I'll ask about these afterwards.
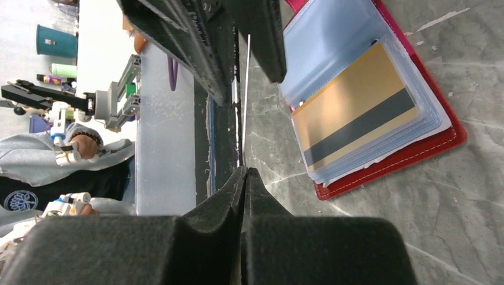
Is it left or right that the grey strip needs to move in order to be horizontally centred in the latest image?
left
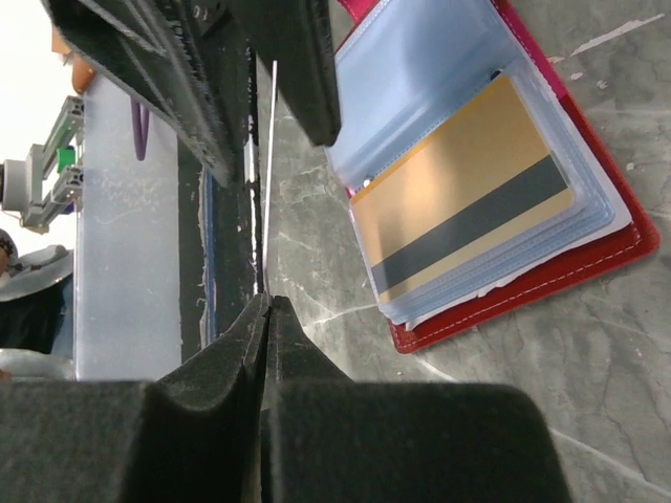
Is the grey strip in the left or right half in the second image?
right
